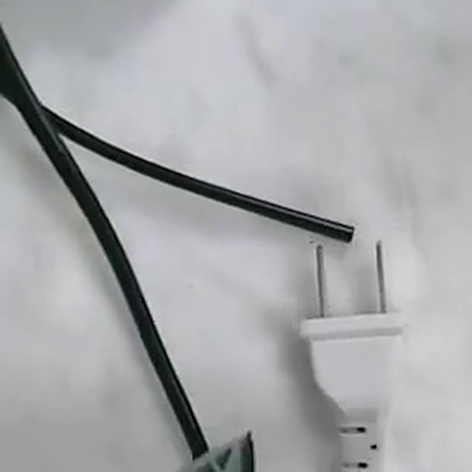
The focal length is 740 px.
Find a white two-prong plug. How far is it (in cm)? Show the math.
Location: (354, 347)
Endpoints: (316, 380), (395, 357)
Size in the image = √((395 - 316)² + (380 - 357)²) = 82 px
Physical size ≈ 1.7 cm
Depth = focal length × physical size / size in the image = 740 × 1.7 / 82 = 15.3 cm
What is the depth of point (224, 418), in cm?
16.3
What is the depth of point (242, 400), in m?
0.162
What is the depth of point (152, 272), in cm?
16.2
